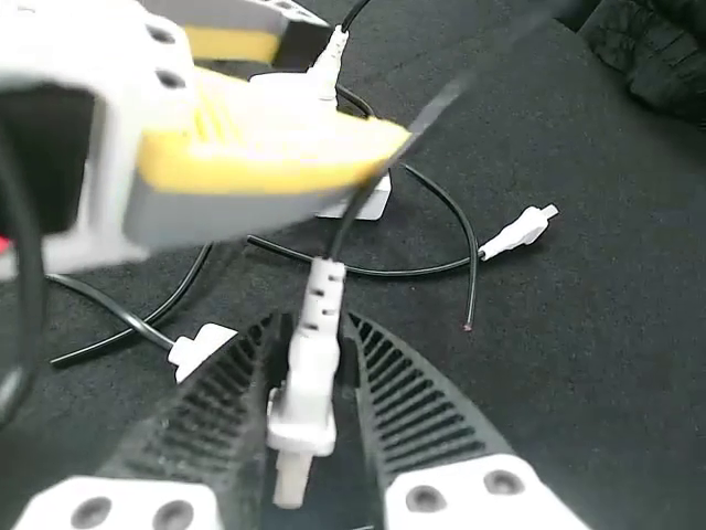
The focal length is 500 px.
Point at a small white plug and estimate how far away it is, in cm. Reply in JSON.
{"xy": [523, 232], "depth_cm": 27.5}
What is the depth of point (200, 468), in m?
0.081
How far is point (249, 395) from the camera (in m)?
0.099
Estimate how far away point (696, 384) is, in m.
0.260
